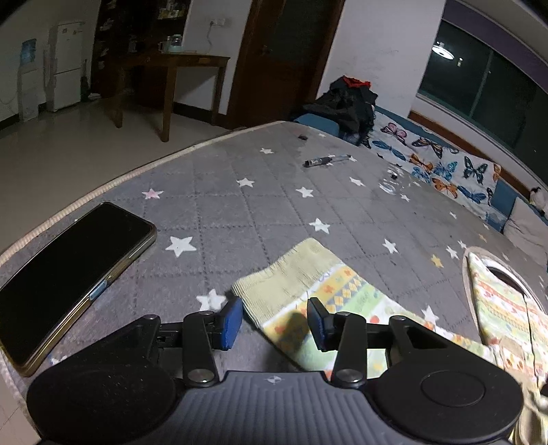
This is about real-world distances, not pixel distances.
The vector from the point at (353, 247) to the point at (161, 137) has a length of 2328 mm.
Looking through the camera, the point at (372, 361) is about 153 mm away.
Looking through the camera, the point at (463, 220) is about 436 mm away.
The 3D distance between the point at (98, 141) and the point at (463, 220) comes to 2650 mm.
